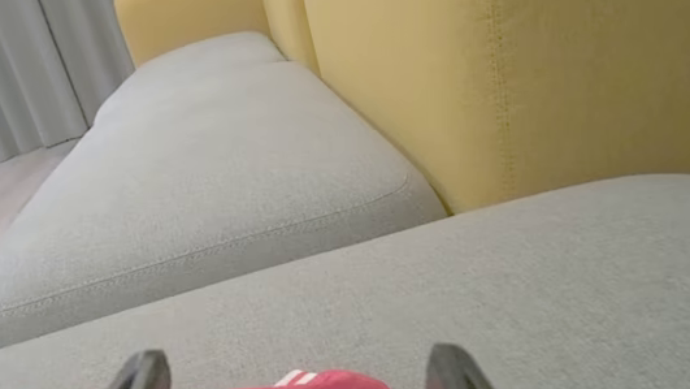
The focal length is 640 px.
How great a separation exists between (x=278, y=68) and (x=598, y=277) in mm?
1241

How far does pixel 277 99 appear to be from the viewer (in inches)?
44.44

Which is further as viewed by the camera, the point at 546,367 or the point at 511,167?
the point at 511,167

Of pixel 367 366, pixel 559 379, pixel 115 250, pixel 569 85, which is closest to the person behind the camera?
pixel 559 379

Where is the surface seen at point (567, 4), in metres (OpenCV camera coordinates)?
(0.178, -0.149, 0.570)

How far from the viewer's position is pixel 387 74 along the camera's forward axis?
2.857 feet

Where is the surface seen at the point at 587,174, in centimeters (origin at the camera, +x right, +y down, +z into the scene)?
(21.8, -1.5, 61.1)

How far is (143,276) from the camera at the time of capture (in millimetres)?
645

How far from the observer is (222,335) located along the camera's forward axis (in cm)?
36.5

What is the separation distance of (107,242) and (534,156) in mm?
441

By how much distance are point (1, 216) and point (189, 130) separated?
1.772 metres

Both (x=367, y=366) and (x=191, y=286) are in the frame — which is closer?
(x=367, y=366)

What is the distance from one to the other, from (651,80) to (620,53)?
3.8 cm

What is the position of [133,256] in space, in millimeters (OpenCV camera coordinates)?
(-222, 64, 658)

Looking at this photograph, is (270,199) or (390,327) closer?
(390,327)

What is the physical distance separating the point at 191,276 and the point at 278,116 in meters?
0.394

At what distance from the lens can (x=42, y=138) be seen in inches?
143.93

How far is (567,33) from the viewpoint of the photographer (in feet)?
1.888

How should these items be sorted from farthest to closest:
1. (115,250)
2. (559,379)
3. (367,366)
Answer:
(115,250) → (367,366) → (559,379)

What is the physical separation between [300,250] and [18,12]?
343.5 centimetres

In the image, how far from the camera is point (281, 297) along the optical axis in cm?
40.2

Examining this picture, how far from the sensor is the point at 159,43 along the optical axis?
9.321ft

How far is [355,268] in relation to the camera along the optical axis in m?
0.425
